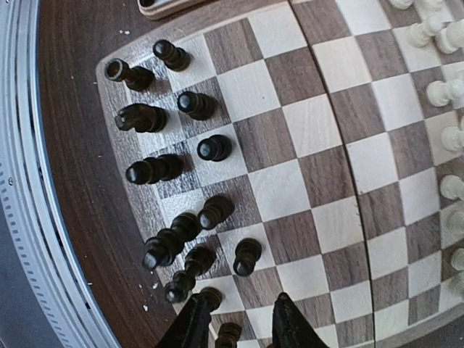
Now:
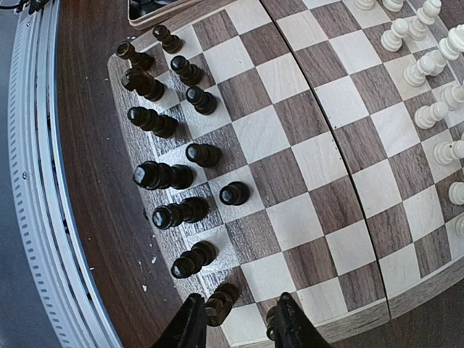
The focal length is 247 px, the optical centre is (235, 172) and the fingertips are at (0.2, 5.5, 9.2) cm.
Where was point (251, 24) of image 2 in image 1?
[281, 45]
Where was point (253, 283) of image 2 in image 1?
[256, 325]
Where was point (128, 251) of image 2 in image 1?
[128, 274]
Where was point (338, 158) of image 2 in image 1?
[358, 224]
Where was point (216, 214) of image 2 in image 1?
[224, 265]
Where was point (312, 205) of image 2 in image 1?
[323, 267]
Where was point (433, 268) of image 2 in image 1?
[421, 318]
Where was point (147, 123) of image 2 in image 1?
[151, 179]
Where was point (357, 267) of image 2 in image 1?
[353, 317]
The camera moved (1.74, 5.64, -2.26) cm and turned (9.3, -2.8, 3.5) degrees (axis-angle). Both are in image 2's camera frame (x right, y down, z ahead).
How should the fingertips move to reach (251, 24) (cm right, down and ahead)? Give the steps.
In image 1: (281, 45)
Lens distortion: too large to triangulate
Depth by eye ~ 16.2 cm
Right of the camera ~ 1.2 cm
Down from the camera ~ -11.1 cm
Offset = (right, down, depth) - fingertips = (1.2, -11.1, 16.2) - (0.2, 5.5, 9.2) = (1.0, -16.6, 7.0) cm
Between the fingers? no
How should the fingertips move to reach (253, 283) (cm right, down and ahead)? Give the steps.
In image 1: (256, 325)
Lens distortion: too large to triangulate
Depth by eye ~ 15.6 cm
Right of the camera ~ 1.2 cm
Down from the camera ~ 7.6 cm
Offset = (right, down, depth) - fingertips = (1.2, 7.6, 15.6) - (0.2, 5.5, 9.2) = (1.0, 2.1, 6.4) cm
Between the fingers? no
